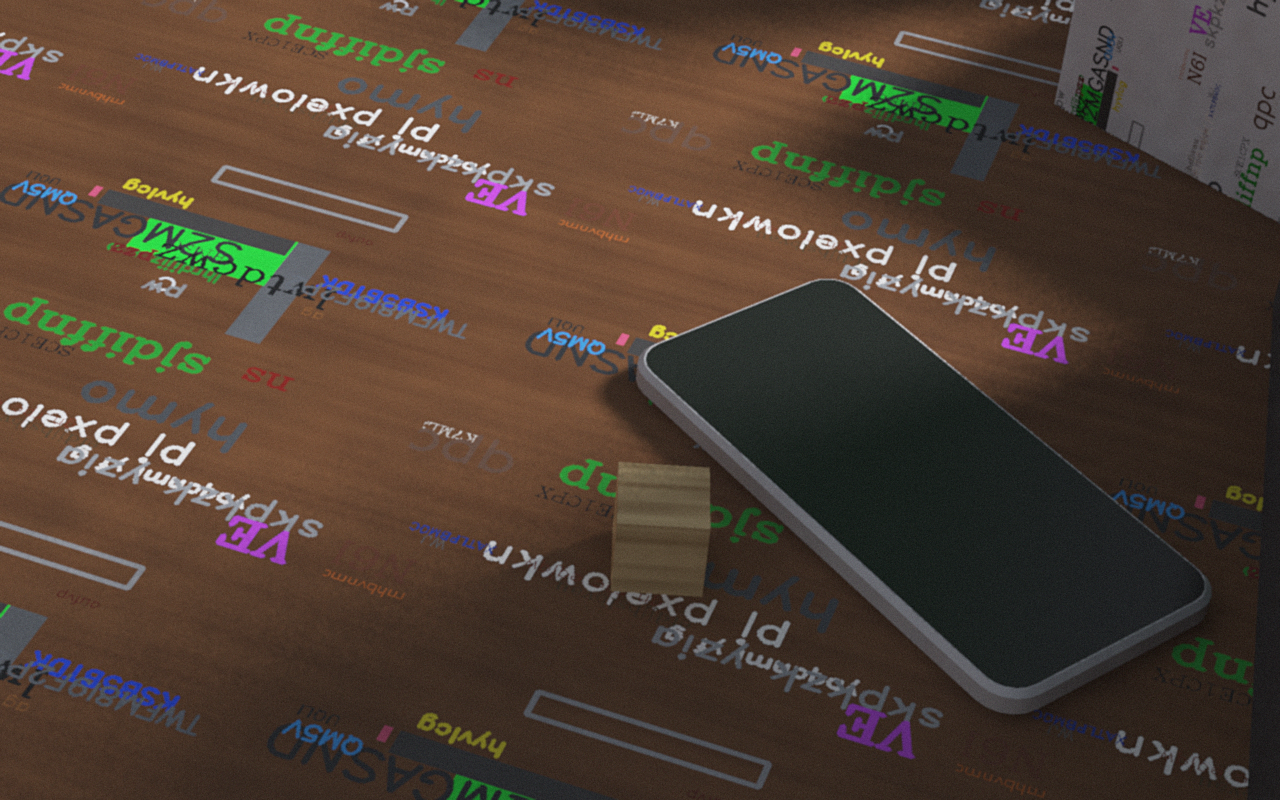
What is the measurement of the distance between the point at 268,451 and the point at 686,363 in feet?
0.359

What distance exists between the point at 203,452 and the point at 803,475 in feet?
0.486

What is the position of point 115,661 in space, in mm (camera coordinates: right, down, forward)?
(-119, 59, 629)

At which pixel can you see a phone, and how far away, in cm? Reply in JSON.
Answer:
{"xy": [925, 494], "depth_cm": 68.1}

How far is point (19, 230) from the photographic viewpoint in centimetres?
75.0

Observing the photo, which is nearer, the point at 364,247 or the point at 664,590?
the point at 664,590

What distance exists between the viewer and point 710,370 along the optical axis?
71.2 centimetres

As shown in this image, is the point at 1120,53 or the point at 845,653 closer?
the point at 845,653

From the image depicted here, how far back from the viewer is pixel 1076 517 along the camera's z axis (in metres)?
0.678

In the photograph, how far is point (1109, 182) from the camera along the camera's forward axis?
80.6 cm

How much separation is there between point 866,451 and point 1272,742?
138mm

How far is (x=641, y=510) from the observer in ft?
2.127

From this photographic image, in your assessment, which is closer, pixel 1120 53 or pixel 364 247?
pixel 364 247

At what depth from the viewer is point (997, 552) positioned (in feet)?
2.187

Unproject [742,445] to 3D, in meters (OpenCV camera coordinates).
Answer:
(0.025, 0.011, 0.690)

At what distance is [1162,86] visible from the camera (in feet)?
2.633

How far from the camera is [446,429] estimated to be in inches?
27.53
